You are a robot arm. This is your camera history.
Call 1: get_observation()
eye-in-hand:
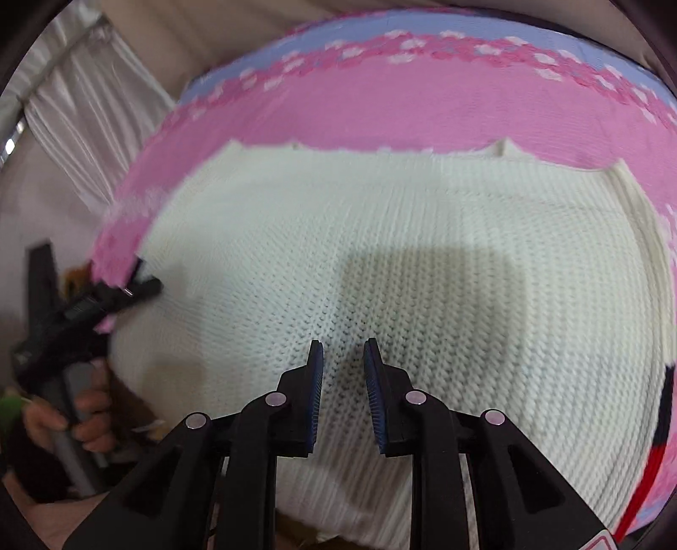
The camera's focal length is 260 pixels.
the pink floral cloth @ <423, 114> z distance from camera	18.9 cm.
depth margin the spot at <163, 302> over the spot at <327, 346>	5.5 cm.
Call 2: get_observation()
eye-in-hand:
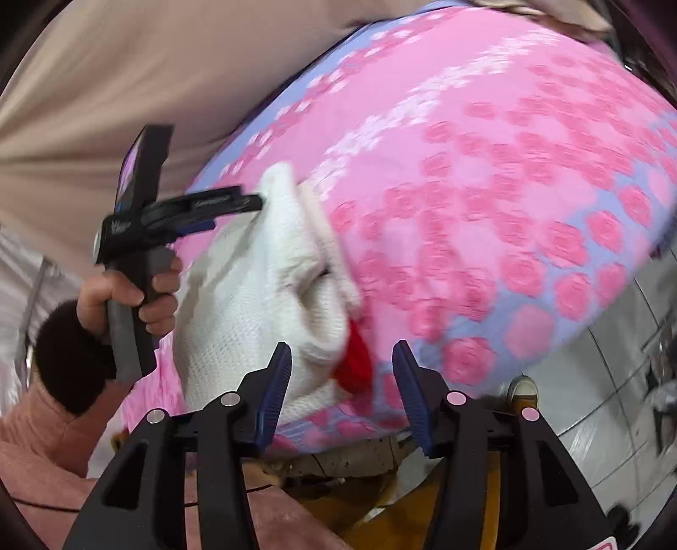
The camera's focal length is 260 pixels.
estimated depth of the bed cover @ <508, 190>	16.6 cm.
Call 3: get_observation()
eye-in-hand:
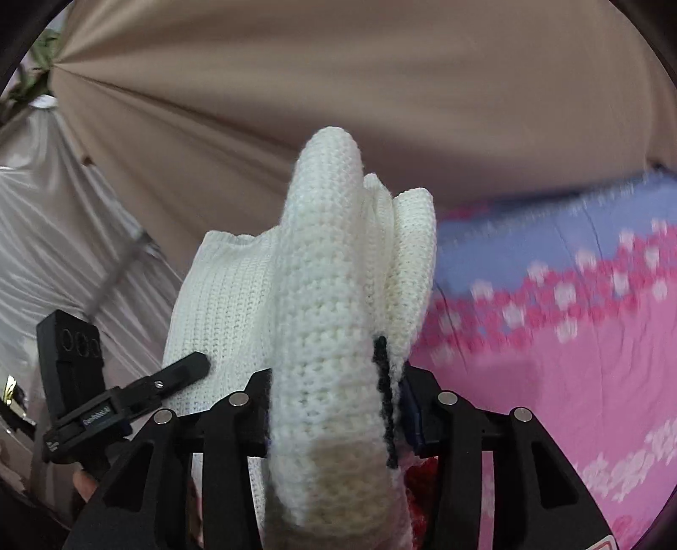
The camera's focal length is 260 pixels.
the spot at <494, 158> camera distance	33.4 cm.
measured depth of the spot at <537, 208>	39.7 cm.
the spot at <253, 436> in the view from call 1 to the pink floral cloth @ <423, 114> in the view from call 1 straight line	25.3 cm.
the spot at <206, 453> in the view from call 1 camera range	5.5 cm.
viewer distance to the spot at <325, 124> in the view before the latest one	35.1 cm.
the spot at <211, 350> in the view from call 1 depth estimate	16.0 cm.
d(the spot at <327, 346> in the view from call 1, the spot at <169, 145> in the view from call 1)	50.6 cm.
